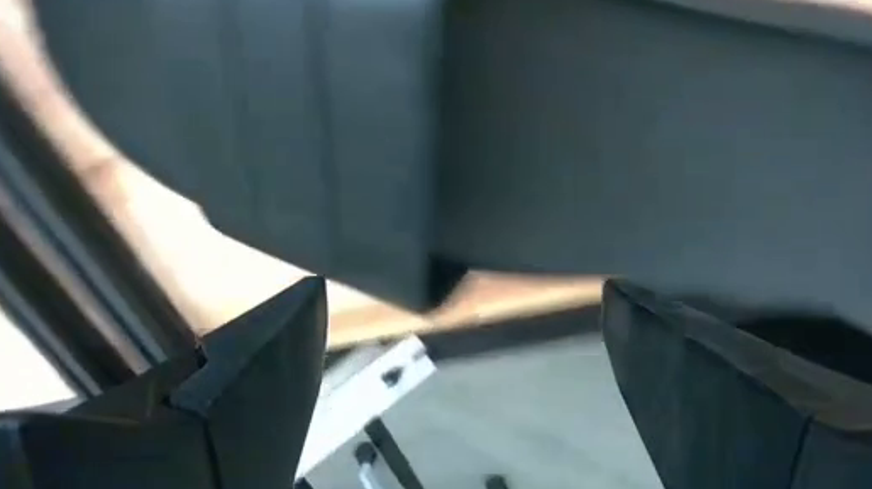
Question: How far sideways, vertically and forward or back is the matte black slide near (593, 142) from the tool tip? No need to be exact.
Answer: right: 5 centimetres, up: 1 centimetre, forward: 8 centimetres

